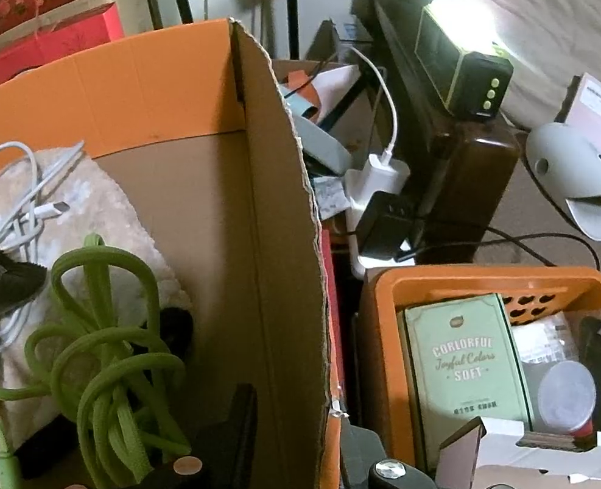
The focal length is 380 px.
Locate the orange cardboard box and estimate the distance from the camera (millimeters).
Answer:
[199, 77], 241 millimeters

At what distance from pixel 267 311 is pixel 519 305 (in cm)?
24.1

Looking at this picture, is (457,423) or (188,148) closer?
(457,423)

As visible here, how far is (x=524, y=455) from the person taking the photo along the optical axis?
15.4cm

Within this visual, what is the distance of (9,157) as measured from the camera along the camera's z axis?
23.5 centimetres

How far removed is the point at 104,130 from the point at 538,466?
1.233 ft

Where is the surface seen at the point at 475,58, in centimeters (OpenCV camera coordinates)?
(15.9, -17.6, 28.9)

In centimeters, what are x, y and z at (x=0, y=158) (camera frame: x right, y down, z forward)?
(-24.5, -8.2, 23.4)

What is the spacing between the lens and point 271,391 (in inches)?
6.08

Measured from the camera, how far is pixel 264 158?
0.614 ft

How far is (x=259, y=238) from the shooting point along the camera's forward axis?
0.21 meters

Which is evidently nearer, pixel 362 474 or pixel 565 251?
pixel 362 474

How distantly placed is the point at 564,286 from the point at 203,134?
334 mm

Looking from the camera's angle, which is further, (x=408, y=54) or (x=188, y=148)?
(x=408, y=54)

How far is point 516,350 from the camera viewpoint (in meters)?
0.23

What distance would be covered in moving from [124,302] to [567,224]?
0.59 metres

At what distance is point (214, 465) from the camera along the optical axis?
0.240 feet

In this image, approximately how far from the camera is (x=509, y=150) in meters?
0.32
